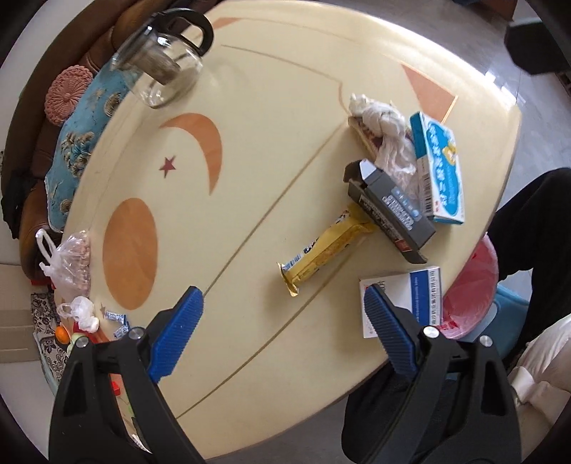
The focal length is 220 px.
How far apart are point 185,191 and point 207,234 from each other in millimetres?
75

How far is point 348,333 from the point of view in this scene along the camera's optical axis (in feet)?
0.695

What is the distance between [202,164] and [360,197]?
215 mm

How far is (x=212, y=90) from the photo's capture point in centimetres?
29.7

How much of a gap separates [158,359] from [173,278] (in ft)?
0.804

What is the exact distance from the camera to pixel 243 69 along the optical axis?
0.286 meters

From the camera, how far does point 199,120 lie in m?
0.295

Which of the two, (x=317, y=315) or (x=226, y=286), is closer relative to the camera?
(x=317, y=315)

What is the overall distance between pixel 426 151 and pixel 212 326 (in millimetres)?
315

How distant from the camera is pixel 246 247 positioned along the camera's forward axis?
252mm

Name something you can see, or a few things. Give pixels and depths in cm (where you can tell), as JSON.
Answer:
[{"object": "light blue medicine box", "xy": [440, 167], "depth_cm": 16.5}, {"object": "white-and-blue box", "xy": [410, 296], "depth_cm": 17.7}, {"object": "pink bag", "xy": [470, 289]}, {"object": "yellow snack wrapper", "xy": [327, 250], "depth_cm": 20.1}, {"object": "dark grey carton", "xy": [390, 211], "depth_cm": 16.3}]

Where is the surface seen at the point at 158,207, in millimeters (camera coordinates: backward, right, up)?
(-299, -197, 33)

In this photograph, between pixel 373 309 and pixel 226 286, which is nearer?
pixel 373 309

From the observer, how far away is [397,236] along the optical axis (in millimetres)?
179

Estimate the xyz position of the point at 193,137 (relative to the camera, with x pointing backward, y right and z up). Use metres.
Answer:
(-0.294, -0.140, 0.140)

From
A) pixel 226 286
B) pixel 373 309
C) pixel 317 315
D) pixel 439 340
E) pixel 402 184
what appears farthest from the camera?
pixel 226 286

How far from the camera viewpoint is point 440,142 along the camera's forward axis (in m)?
0.171

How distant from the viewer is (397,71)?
21.9cm
